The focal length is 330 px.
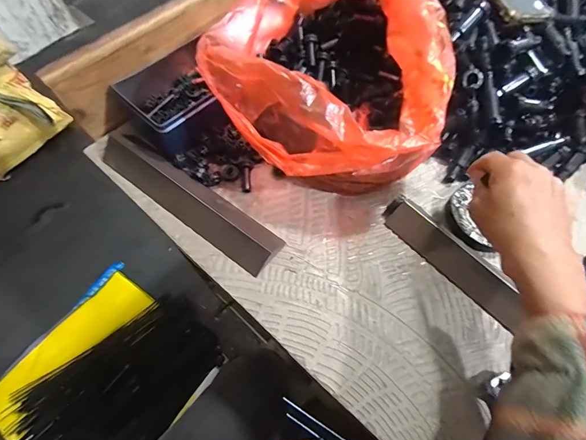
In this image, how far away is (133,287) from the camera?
1.135 metres

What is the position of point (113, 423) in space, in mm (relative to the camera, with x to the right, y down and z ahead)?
(-491, 558, 906)

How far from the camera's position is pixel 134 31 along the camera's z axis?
36.7 centimetres

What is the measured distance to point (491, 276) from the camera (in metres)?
0.337

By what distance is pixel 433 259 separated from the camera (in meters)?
0.362

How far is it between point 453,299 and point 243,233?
23.3cm

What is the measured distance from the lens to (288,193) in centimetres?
39.5

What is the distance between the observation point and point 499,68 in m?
0.408

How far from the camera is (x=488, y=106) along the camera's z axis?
1.312 ft

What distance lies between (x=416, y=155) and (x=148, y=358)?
0.972m

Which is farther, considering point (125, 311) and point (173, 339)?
point (125, 311)

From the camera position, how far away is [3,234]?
1495 mm

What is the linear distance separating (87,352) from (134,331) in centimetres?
16.8

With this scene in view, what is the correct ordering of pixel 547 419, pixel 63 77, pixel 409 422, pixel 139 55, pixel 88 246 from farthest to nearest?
pixel 88 246 → pixel 139 55 → pixel 63 77 → pixel 409 422 → pixel 547 419

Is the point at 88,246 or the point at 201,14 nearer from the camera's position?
the point at 201,14

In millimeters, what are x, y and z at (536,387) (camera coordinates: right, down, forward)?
(161, 111, 217)

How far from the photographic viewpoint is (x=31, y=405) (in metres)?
0.985

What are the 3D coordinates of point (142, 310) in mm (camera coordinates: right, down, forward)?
(-518, 310, 1134)

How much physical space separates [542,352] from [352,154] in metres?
0.207

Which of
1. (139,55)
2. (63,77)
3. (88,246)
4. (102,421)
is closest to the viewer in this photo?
(63,77)

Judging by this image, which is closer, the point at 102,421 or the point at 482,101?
the point at 482,101

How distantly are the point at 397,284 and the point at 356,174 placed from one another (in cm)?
12.7

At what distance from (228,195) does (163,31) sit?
0.211m
